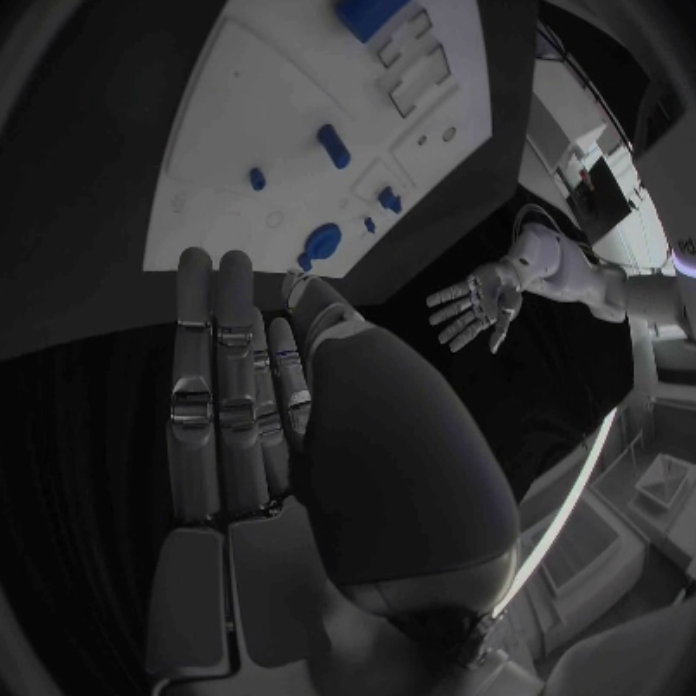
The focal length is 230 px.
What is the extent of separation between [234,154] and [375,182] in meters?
0.200

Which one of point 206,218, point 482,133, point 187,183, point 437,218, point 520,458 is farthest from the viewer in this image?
point 520,458

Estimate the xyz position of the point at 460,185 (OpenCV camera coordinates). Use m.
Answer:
(0.236, -0.276, 0.415)

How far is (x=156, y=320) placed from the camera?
270mm

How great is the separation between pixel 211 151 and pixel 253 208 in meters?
0.087

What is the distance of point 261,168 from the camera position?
186mm

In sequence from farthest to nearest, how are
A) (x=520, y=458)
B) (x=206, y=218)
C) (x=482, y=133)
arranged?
(x=520, y=458) > (x=482, y=133) > (x=206, y=218)

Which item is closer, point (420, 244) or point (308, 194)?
point (308, 194)

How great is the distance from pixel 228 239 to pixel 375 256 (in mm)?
343

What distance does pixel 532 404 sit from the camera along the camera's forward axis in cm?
94.5

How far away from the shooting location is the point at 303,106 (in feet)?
0.511

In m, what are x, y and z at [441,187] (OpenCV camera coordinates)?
(0.179, -0.249, 0.390)

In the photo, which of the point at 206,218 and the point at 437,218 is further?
the point at 437,218

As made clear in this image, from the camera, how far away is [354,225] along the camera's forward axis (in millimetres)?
366

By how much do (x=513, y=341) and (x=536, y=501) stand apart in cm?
222.8

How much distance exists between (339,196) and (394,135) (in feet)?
0.316

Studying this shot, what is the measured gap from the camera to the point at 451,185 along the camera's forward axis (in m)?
0.401

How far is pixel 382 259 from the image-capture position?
550 mm

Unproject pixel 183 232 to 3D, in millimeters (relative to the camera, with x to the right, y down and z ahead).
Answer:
(-173, -100, 200)

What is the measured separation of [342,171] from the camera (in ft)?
0.837

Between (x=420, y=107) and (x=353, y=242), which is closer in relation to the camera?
(x=420, y=107)

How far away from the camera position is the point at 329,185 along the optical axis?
26.5 cm

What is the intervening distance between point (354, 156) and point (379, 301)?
1.953 feet
